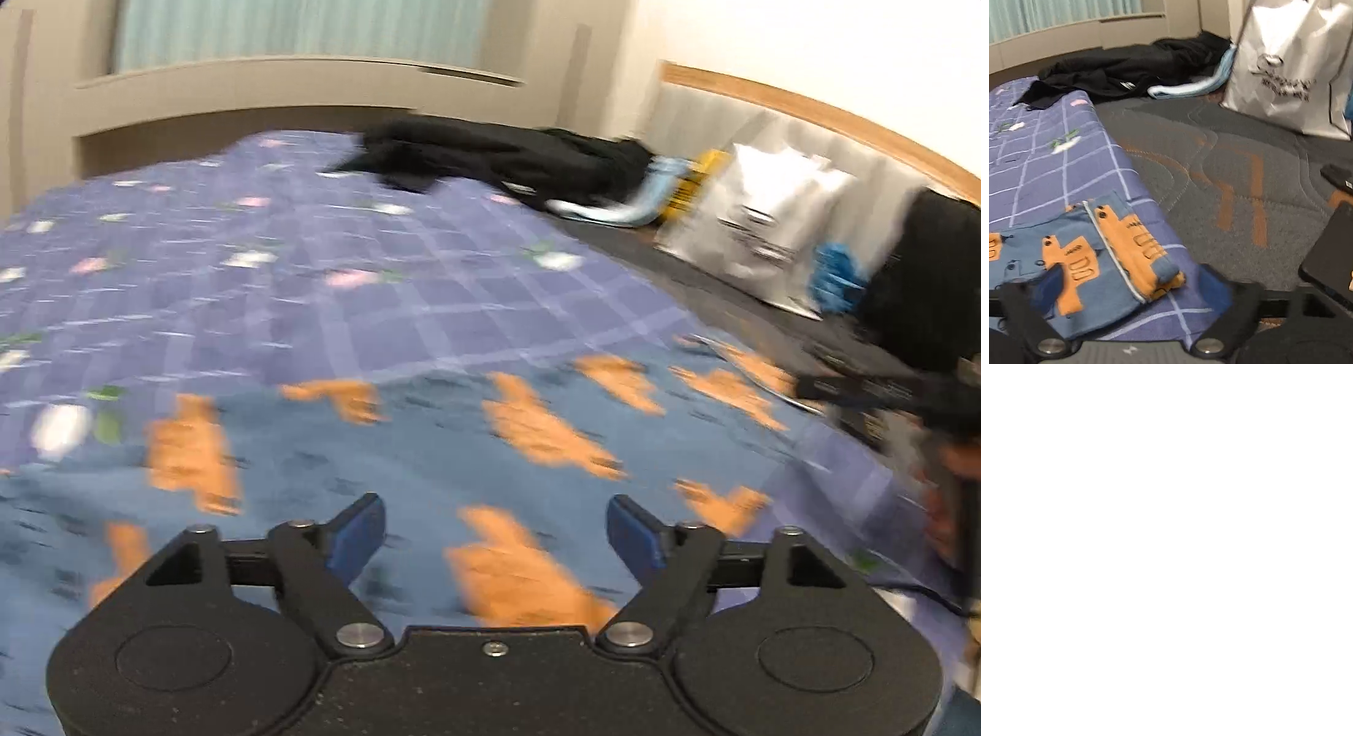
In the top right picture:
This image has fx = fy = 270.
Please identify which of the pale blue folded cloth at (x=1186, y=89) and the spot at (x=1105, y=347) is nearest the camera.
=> It's the spot at (x=1105, y=347).
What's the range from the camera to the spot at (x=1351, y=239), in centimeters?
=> 24.5 cm.
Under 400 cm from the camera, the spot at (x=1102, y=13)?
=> Yes
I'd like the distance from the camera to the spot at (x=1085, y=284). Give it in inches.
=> It's about 7.0 in away.
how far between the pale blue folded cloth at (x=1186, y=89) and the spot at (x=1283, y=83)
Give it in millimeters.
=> ~360 mm
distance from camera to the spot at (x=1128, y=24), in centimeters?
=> It's roughly 159.1 cm from the lens.
